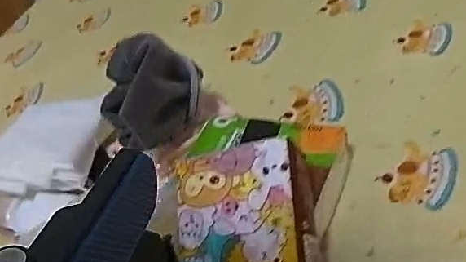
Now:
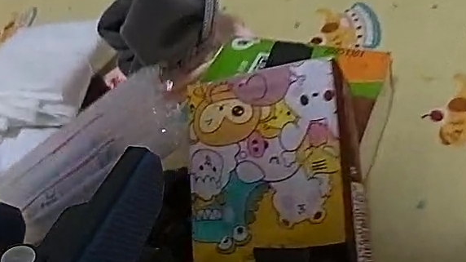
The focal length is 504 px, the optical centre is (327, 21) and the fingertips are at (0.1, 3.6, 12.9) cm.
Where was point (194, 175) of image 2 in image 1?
[181, 231]
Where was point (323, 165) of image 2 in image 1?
[280, 221]
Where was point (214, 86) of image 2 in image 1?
[196, 160]
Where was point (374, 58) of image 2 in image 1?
[331, 132]
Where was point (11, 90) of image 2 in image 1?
[28, 160]
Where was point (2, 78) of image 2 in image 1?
[19, 150]
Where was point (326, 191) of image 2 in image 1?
[282, 241]
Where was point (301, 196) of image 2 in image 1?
[264, 246]
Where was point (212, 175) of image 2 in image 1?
[195, 231]
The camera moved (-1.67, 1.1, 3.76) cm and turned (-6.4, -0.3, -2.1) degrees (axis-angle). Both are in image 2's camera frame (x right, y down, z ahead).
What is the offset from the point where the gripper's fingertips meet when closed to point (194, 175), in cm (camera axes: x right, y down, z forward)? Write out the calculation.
In image 1: (181, 231)
Lens distortion: too large to triangulate
Depth ≈ 14.4 cm
Right of the camera ≈ -4.1 cm
Down from the camera ≈ 4.7 cm
From the fingertips = (right, down, depth) - fingertips = (-4.1, 4.7, 14.4) - (0.1, 3.6, 12.9) = (-4.2, 1.1, 1.5) cm
Would closing now pinch that exact spot? maybe
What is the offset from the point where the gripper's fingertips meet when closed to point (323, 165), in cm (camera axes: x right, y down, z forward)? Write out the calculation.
In image 1: (280, 221)
Lens distortion: too large to triangulate
Depth ≈ 13.6 cm
Right of the camera = (x - centre x) · depth / focal length = (323 - 327) · 13.6 / 504 = -0.1 cm
Down from the camera = (y - centre y) · depth / focal length = (165 - 21) · 13.6 / 504 = 3.9 cm
From the fingertips = (right, down, depth) - fingertips = (-0.1, 3.9, 13.6) - (0.1, 3.6, 12.9) = (-0.2, 0.3, 0.7) cm
Would closing now pinch that exact spot? maybe
